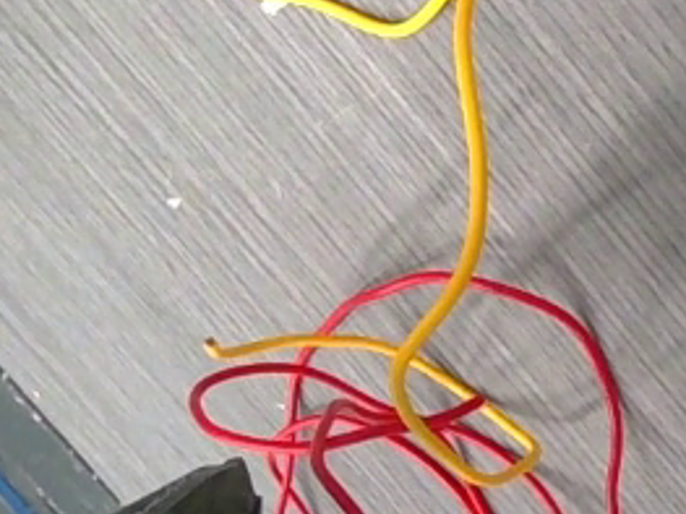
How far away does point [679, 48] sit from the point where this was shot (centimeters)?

14.4 centimeters, roughly.

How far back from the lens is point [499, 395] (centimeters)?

Point [499, 395] sits about 20.4 centimeters away.

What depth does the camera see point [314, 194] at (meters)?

0.211 meters.

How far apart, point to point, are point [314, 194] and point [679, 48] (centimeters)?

Somewhere around 8.3 centimeters.

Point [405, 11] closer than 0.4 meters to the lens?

Yes

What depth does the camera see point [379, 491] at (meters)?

It's roughly 0.248 meters from the lens.

